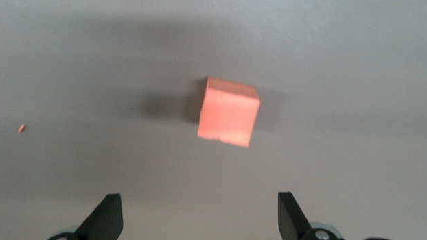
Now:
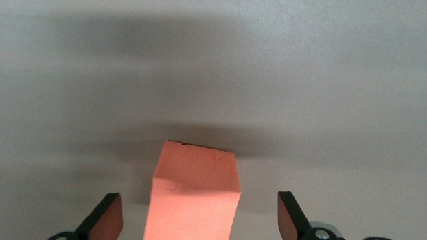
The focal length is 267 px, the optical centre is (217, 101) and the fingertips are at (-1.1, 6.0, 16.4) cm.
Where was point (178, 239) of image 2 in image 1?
[219, 132]
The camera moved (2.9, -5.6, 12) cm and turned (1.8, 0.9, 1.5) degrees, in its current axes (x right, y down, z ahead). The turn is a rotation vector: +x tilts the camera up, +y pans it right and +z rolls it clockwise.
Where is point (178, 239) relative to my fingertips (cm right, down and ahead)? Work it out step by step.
Same point in image 1: (219, 132)
Lens distortion: small
With the camera's turn undone = (219, 132) rotated by (-1.8, -0.9, -1.5) degrees = (216, 141)
Shift in y = 141 - 239 = -98 px
Pixels from centre = 141 - 101 = 40 px
Depth = (focal length * move down - pixels from centre * move ahead) / shift = (267 * (-5.6) - 40 * 12) / (-98) = (-1495.2 - 480) / (-98) = -1975.2 / (-98) = 20.2 cm
Right of the camera: about -3.0 cm
Down from the camera: about 10.6 cm
From the fingertips = (right, down, depth) - fingertips = (-3.0, 10.6, 20.2) - (-1.1, 6.0, 16.4) = (-1.9, 4.6, 3.8) cm
Between the fingers? no
